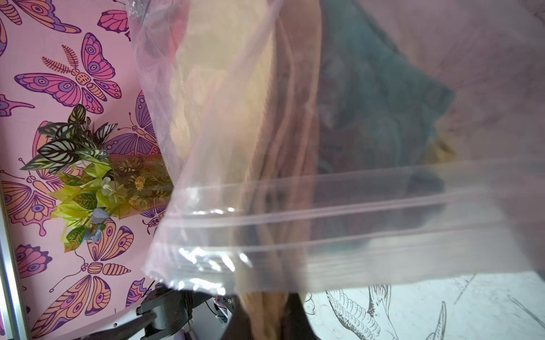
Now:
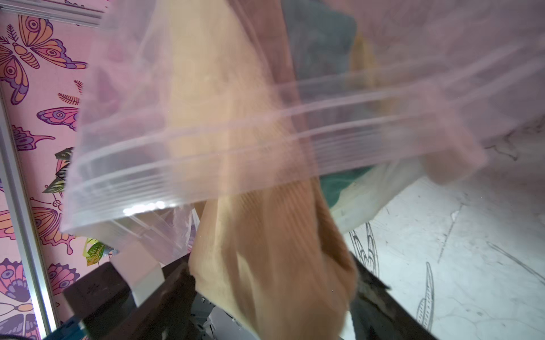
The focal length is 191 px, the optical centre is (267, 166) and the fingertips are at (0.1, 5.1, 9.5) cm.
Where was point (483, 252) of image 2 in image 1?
[503, 303]
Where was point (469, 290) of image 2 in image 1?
[481, 333]
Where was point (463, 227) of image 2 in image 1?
[487, 278]
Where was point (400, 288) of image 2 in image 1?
[410, 319]
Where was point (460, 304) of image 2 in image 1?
out of view
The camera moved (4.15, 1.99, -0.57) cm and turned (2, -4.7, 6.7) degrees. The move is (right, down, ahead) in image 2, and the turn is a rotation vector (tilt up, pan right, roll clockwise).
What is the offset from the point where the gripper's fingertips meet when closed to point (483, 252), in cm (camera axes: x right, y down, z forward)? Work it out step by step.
In image 1: (503, 303)
Lens distortion: small
With the camera's turn undone = (503, 303) rotated by (-2, 4.7, -6.7) degrees = (572, 297)
Shift in x = 572 - 483 = 89 px
Pixels from centre = 572 - 267 = 305 px
Depth = (focal length * move right - pixels from centre * move ahead) / shift = (191 * 4.15 - 305 * (-0.57)) / 89 = (792.65 - (-173.85)) / 89 = 966.5 / 89 = 10.9 cm
Right of the camera ≈ 12.3 cm
Down from the camera ≈ 4.6 cm
Offset = (right, down, depth) - fingertips = (12.3, 4.6, 10.9) - (0.1, 5.1, 9.5) = (12.2, -0.5, 1.4) cm
Between the fingers? no
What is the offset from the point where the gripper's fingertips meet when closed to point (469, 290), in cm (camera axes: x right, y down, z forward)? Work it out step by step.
In image 1: (481, 333)
Lens distortion: small
With the camera's turn undone = (481, 333) rotated by (-2, 4.7, -6.7) degrees = (550, 334)
Shift in x = 550 - 469 = 81 px
Pixels from centre = 550 - 267 = 283 px
Depth = (focal length * move right - pixels from centre * move ahead) / shift = (191 * 4.15 - 283 * (-0.57)) / 81 = (792.65 - (-161.31)) / 81 = 953.96 / 81 = 11.8 cm
Right of the camera ≈ 12.4 cm
Down from the camera ≈ 7.1 cm
Offset = (right, down, depth) - fingertips = (12.4, 7.1, 11.8) - (0.1, 5.1, 9.5) = (12.3, 2.0, 2.3) cm
Between the fingers? no
